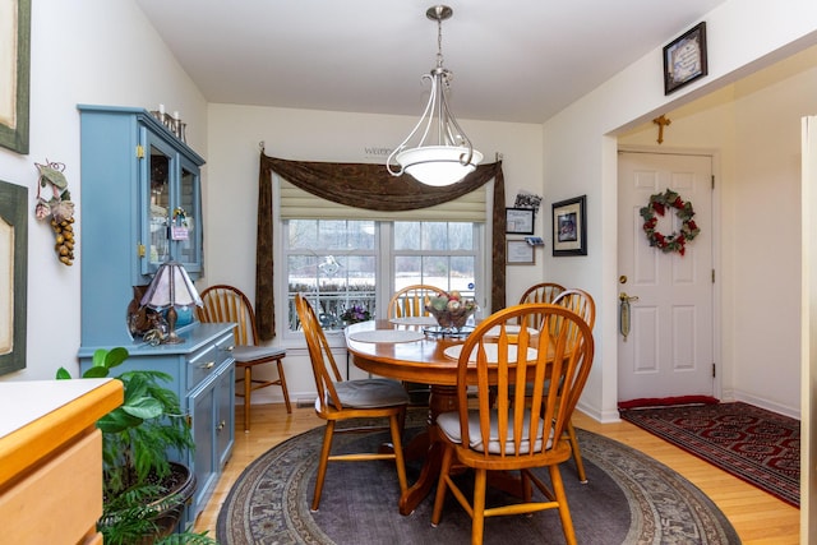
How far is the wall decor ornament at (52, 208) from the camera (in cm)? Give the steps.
Edge pixels: (60, 162), (60, 262)
Physical span ≈ 34.2 cm
Span in the image = 262 − 162 = 100 px
Focal length ≈ 440 px
Depth = focal length × physical span ÷ span in the image = 440 × 34.2 ÷ 100 = 150.5 cm
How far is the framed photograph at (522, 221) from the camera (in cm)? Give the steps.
Edge pixels: (506, 221), (534, 221)
Physical span ≈ 25.7 cm
Span in the image = 534 − 506 = 28 px
Depth = focal length × physical span ÷ span in the image = 440 × 25.7 ÷ 28 = 403.9 cm
